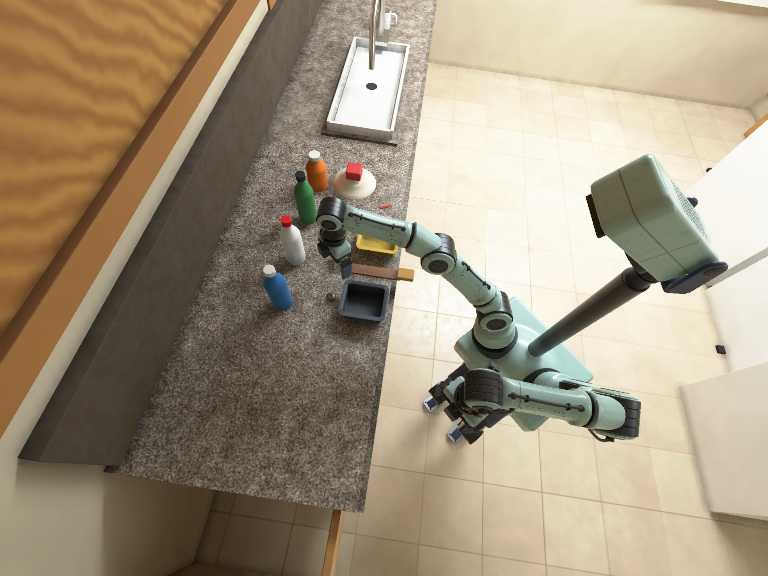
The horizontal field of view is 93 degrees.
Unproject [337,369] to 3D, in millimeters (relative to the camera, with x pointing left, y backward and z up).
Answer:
(144, -1129, -253)

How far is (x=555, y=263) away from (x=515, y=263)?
0.28 m

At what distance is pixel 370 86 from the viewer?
1.74m

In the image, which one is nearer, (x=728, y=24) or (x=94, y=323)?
(x=94, y=323)

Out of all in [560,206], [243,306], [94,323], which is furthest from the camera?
[560,206]

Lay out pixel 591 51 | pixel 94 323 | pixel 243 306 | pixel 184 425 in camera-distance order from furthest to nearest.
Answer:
1. pixel 591 51
2. pixel 243 306
3. pixel 184 425
4. pixel 94 323

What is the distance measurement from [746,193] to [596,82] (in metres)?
1.79

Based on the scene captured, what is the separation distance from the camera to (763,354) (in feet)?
6.64

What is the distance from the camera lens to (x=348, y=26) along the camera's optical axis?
2016 mm

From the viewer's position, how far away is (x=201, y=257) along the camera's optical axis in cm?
120.6

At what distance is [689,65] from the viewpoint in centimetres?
319.2

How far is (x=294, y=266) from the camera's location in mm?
1289

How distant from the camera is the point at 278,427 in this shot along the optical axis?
41.00 inches

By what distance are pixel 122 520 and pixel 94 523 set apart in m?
0.13

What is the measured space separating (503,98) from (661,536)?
331.5 centimetres

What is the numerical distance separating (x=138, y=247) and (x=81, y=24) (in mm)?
726

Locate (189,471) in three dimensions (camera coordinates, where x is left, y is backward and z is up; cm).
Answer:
(52.2, -97.7, -49.2)

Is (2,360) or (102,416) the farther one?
(102,416)

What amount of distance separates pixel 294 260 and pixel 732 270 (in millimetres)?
2738

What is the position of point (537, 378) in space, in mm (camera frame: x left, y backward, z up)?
(-491, -1164, -289)

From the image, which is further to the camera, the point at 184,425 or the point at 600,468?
the point at 600,468

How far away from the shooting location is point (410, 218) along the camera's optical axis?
2.60 metres

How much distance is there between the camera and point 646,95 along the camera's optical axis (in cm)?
345.7
